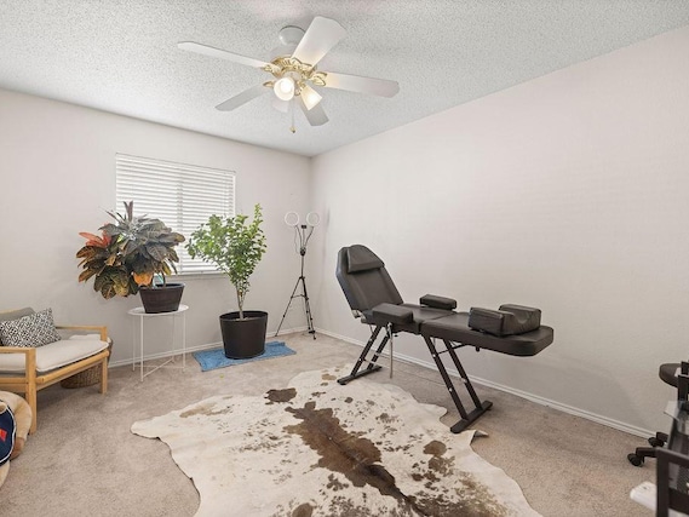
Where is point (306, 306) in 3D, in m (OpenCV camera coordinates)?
(-0.55, 0.71, 4.95)

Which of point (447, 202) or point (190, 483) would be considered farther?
point (447, 202)

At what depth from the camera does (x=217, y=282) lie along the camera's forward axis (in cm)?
425

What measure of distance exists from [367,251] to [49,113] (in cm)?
324

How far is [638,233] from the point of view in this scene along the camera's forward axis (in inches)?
90.3

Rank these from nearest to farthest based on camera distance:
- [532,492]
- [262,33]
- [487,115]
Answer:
[532,492] → [262,33] → [487,115]

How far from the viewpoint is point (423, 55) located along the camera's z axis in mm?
2412

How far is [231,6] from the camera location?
191 cm

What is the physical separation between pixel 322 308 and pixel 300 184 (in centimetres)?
185

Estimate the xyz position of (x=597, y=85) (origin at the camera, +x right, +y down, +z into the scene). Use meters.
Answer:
(1.81, -1.24, 2.46)

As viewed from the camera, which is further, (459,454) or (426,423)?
(426,423)

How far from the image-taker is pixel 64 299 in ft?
10.6

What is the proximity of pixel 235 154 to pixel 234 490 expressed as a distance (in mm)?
3752

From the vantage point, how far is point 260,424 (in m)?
2.32

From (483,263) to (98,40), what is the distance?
3.36m

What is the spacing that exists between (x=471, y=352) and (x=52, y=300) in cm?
398

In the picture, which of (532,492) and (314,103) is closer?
(532,492)

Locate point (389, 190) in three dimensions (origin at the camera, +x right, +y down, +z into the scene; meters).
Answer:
(0.52, -0.79, 3.97)

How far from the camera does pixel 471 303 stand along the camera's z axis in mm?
3178

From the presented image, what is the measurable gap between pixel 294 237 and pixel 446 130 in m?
2.54

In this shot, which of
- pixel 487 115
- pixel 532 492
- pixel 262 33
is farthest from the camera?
pixel 487 115

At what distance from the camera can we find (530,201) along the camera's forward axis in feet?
9.19

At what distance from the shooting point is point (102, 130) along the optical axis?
11.1 ft
